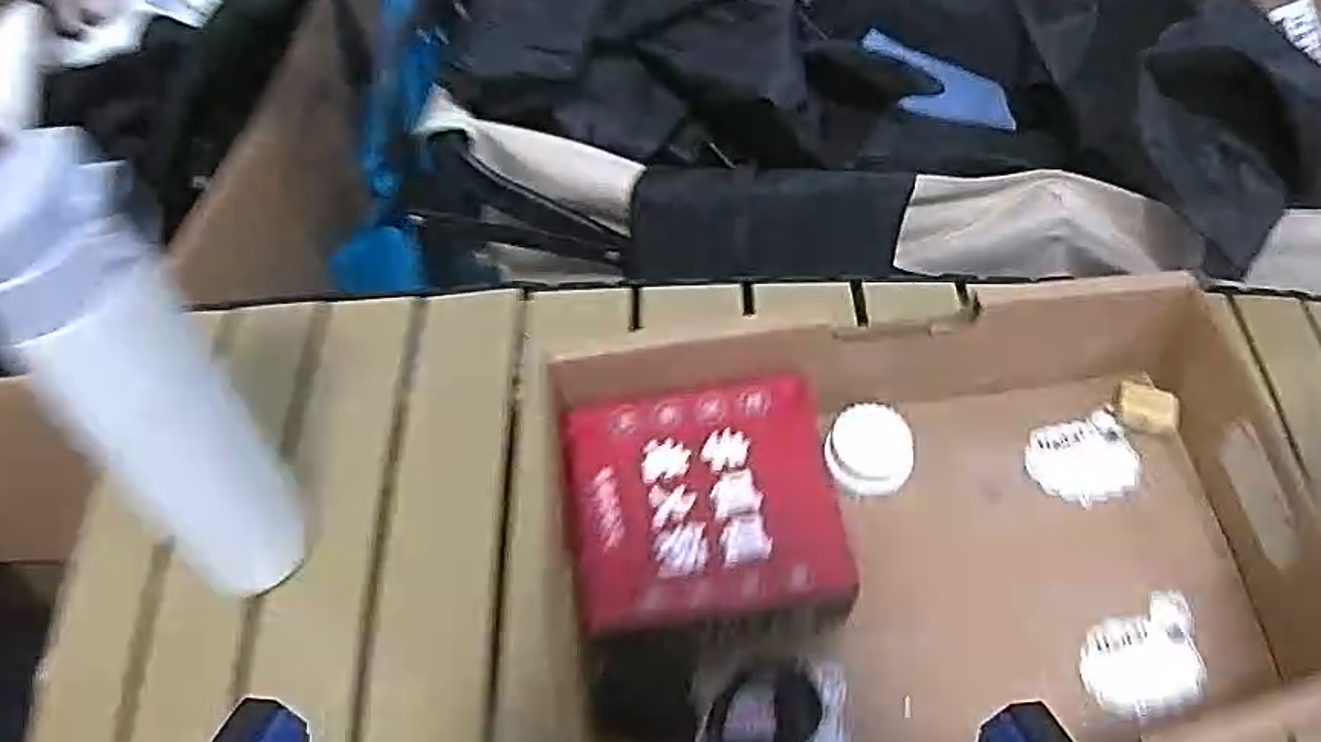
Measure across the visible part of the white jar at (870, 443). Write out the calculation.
Physical span ≈ 4.2 cm
Edges: (870, 403), (870, 496)
Span in the image = 496 − 403 = 93 px
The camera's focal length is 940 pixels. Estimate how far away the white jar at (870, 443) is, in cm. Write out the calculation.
Distance from the camera = focal length × physical span ÷ span in the image = 940 × 4.2 ÷ 93 = 42.5 cm
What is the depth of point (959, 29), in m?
0.645
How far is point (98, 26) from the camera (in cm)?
53.8
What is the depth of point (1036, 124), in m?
0.647
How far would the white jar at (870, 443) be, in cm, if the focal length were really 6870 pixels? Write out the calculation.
Distance from the camera = focal length × physical span ÷ span in the image = 6870 × 4.2 ÷ 93 = 310.3 cm
